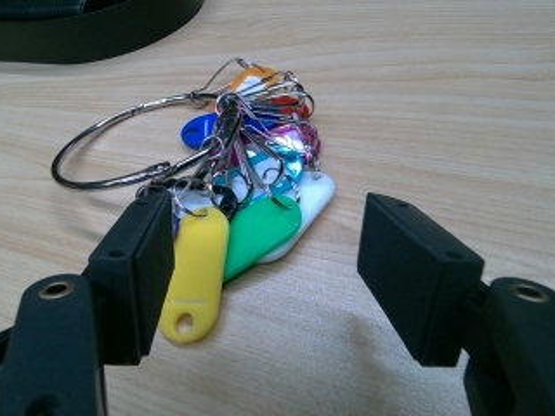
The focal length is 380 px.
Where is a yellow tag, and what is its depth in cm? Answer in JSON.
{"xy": [195, 267], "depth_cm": 12.4}
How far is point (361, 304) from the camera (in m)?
0.120
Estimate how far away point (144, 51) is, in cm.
25.2
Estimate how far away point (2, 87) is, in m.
0.250
